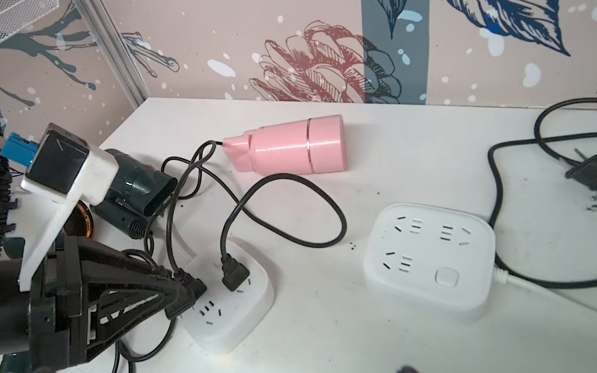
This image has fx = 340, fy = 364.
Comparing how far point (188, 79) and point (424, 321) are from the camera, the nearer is point (424, 321).
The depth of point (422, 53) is 20.5 inches.
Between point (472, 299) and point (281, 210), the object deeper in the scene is point (281, 210).
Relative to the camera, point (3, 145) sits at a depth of 6.3 inches.
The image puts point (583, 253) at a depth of 13.8 inches.
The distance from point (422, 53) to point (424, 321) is 13.7 inches.
